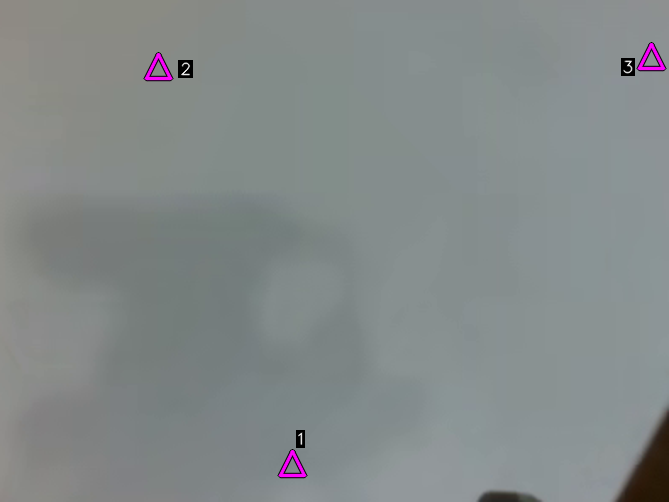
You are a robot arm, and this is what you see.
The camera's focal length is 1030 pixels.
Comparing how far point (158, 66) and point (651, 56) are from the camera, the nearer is point (158, 66).
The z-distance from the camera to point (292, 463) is 16.9 in.
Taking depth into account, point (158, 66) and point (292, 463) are 6.7 in apart.
